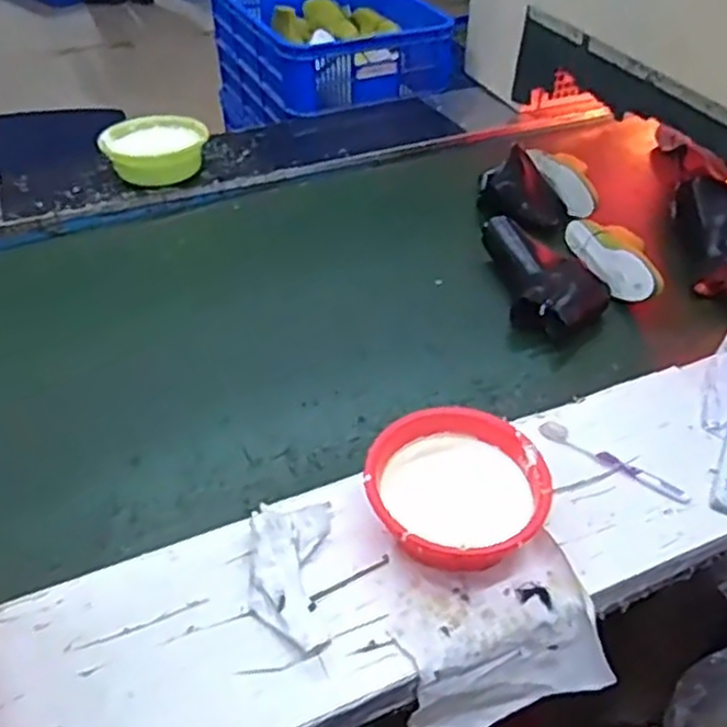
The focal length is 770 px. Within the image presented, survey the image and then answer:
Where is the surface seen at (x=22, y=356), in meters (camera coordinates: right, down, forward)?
(-0.495, -0.010, 1.136)

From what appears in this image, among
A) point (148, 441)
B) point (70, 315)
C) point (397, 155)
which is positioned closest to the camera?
point (148, 441)

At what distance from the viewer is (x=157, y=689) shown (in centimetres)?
72.2

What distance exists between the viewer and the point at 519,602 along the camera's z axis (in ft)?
2.567

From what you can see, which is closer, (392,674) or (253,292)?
(392,674)

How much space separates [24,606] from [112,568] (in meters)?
0.087

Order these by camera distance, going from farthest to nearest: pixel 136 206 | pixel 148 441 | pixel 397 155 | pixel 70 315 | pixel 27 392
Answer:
1. pixel 397 155
2. pixel 136 206
3. pixel 70 315
4. pixel 27 392
5. pixel 148 441

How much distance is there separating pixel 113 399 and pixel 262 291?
1.097 feet

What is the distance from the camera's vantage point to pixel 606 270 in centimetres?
122.5

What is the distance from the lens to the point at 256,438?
99.7 cm

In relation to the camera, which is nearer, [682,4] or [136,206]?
[682,4]

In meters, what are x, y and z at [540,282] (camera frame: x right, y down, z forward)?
(0.275, -0.126, 1.191)

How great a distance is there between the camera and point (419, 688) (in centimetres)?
74.0

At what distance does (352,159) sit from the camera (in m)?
1.539

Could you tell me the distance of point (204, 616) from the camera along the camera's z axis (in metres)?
0.773

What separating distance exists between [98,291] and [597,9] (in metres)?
1.006

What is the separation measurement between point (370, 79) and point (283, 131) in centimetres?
25.0

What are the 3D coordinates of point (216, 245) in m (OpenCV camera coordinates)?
(-0.253, -0.205, 1.334)

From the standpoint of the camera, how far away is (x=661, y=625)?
1.387 m

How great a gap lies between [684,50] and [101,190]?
1.028m

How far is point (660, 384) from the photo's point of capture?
1031mm

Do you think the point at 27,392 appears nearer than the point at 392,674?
No

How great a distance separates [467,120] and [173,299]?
0.903 meters
